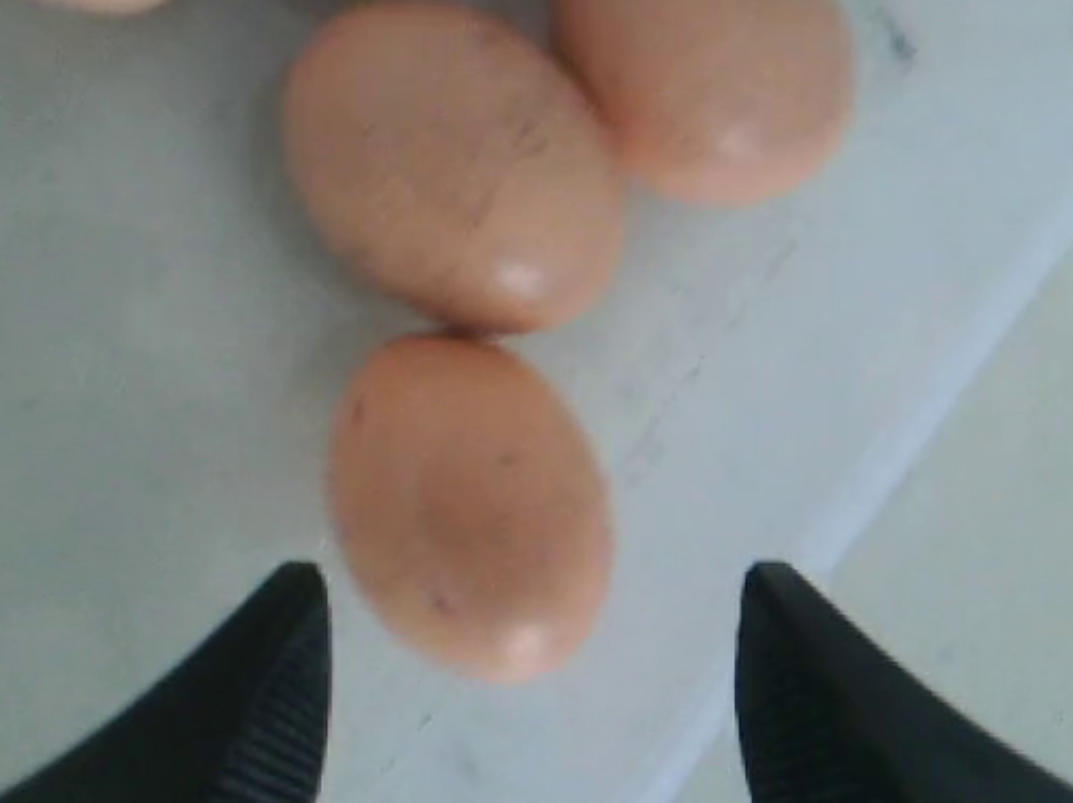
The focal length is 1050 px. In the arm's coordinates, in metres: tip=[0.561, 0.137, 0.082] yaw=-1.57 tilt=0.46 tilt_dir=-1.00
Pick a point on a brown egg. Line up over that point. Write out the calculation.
Brown egg: pixel (452, 163)
Spot straight below the gripper: (466, 564)
Error right in the picture ≈ 0.002 m
Error up in the picture ≈ 0.055 m
Picture right, in the arm's axes = (cos(yaw), sin(yaw)) = (cos(-1.57), sin(-1.57)) = (0.001, -1.000)
Picture up, in the arm's axes = (-sin(yaw), cos(yaw)) = (1.000, 0.001)
Move = error right · picture right + error up · picture up = 0.002 · (0.001, -1.000) + 0.055 · (1.000, 0.001) = (0.055, -0.002) m
New position = tip + move = (0.561, 0.137) + (0.055, -0.002) = (0.616, 0.135) m
Distance to move = √(0.055² + (-0.002)²) = 0.055 m
Lined up to begin with (within 0.02 m)? 0.055 ≥ 0.02, so no
